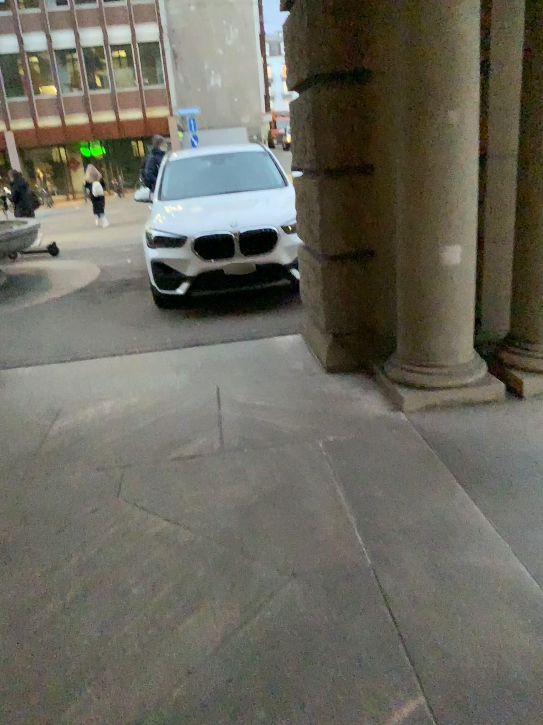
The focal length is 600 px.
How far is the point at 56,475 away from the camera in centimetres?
293

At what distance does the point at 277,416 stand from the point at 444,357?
3.27ft

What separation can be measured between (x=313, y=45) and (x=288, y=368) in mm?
1981

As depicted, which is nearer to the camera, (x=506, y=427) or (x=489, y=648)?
(x=489, y=648)

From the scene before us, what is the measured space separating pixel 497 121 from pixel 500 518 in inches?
86.7

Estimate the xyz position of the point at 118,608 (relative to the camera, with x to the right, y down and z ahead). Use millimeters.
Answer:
(-510, 855, 2029)

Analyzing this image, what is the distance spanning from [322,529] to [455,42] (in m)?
2.33

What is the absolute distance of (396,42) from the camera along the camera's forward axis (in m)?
3.20

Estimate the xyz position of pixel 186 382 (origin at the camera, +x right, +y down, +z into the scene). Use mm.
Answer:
(-556, 184, 4004)

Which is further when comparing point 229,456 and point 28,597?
point 229,456

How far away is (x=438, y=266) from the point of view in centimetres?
323

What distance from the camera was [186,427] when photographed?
334 cm

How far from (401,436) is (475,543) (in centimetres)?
89

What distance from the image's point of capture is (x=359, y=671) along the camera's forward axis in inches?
67.3

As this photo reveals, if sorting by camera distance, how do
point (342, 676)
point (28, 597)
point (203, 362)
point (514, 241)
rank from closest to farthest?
point (342, 676) → point (28, 597) → point (514, 241) → point (203, 362)

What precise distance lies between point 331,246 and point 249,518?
1.93 metres

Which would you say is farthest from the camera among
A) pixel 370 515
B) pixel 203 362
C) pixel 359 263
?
pixel 203 362

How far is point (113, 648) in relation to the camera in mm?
1866

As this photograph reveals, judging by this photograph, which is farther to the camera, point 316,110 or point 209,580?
point 316,110

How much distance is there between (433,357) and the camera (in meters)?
3.40

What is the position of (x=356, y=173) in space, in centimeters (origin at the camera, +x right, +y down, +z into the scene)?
(52, -109, 363)

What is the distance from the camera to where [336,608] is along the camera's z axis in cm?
195

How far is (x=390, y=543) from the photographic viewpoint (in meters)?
2.24
